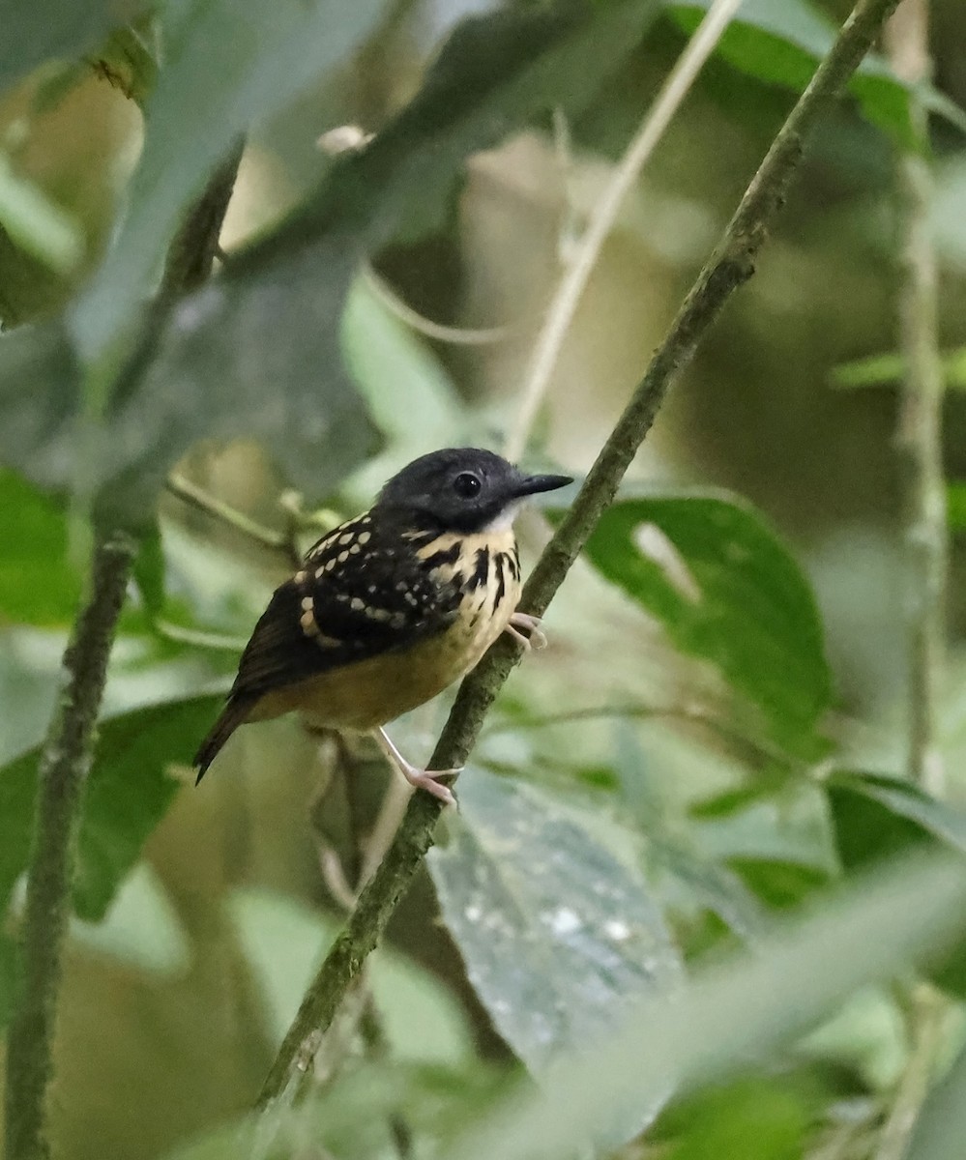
The true width of the bird is 1.6 in.
The range from the camera to the bird is 16.3 in.
The green leaf at <547, 926> appears at a camera distance of 15.0 in.
